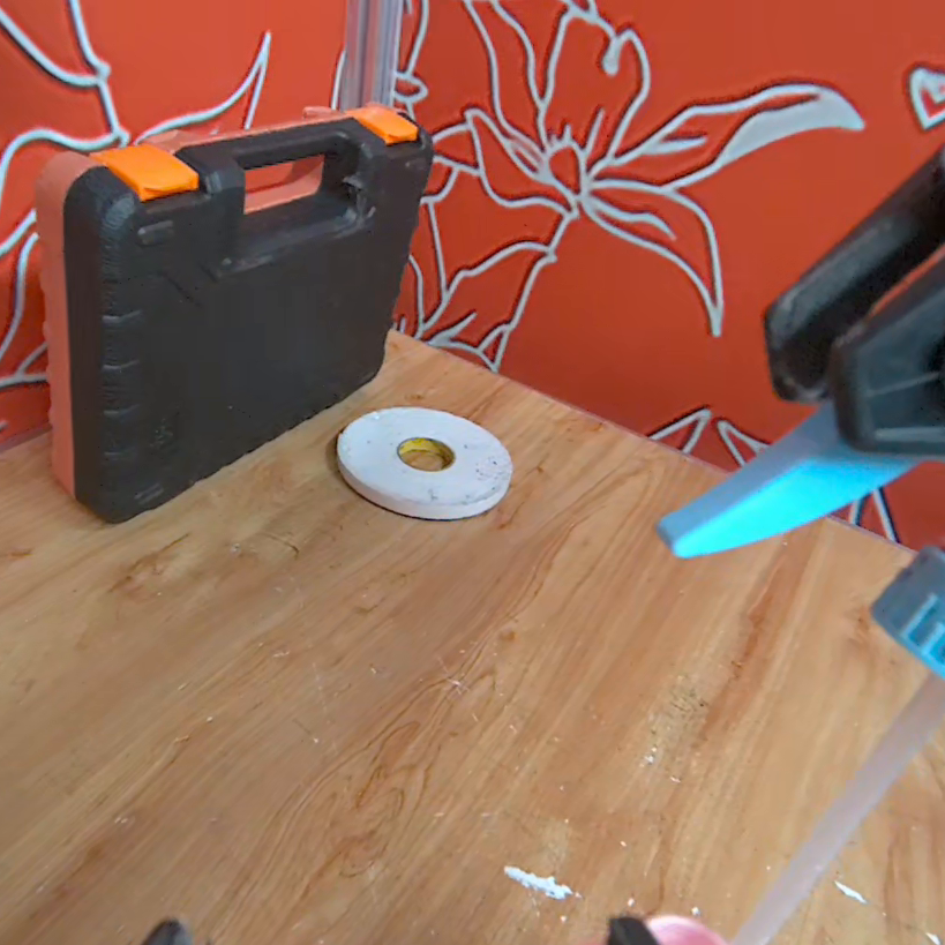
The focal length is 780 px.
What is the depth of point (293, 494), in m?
0.503
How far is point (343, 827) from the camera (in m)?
0.327
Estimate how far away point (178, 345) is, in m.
0.414
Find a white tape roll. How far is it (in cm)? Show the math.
Pixel: (420, 460)
Endpoints: (337, 446), (510, 480)
Size in the image = √((510 - 337)² + (480 - 446)²) = 176 px
Actual size ≈ 12.2 cm
Distance from the camera = focal length × actual size / size in the image = 780 × 12.2 / 176 = 54.1 cm
